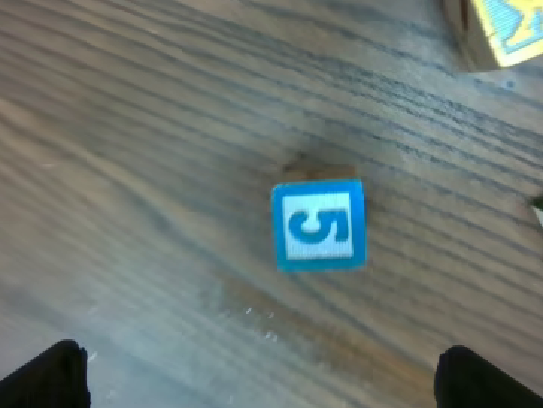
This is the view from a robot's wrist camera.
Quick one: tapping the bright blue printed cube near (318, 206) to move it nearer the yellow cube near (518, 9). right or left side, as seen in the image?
left
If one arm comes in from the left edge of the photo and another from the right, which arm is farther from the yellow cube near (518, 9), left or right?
left
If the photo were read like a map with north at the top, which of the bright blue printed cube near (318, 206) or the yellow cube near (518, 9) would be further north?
the yellow cube
